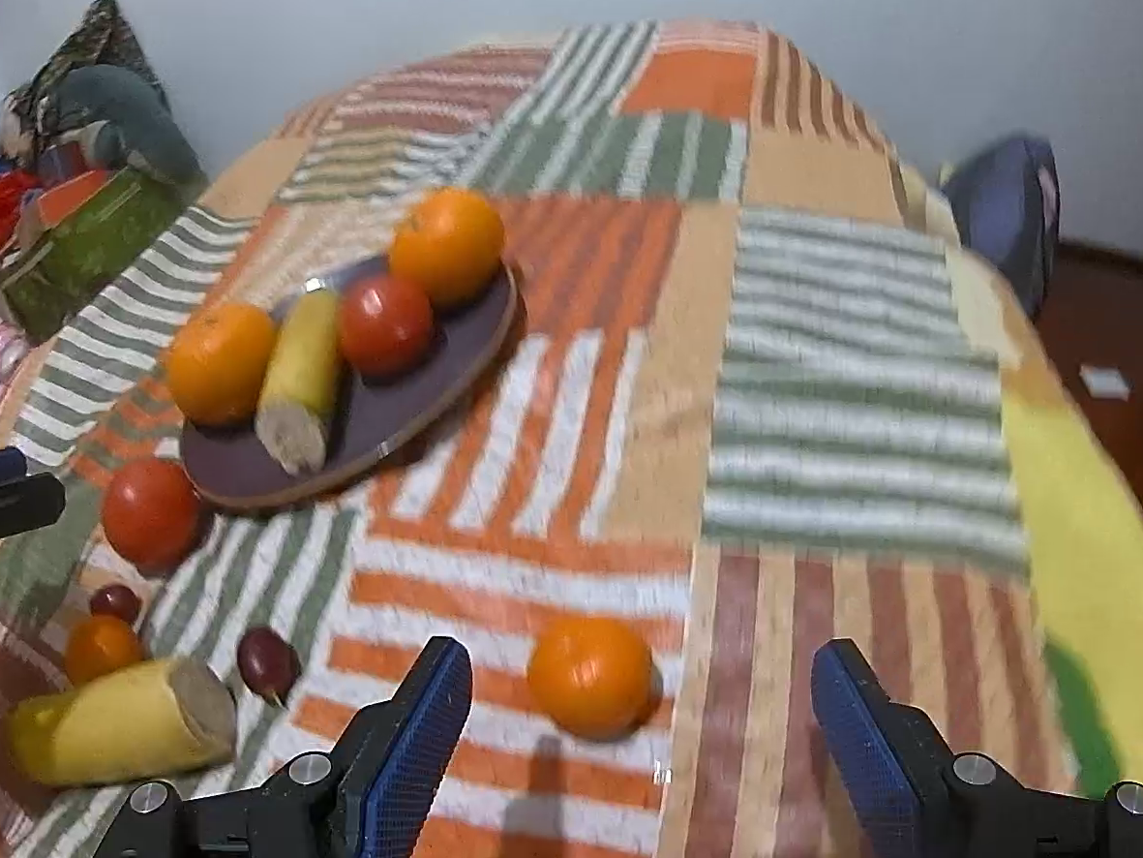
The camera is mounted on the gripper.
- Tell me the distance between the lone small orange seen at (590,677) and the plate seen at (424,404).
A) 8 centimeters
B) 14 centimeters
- B)
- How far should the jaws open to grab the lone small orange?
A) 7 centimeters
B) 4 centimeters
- B)
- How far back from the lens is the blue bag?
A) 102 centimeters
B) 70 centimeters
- A)
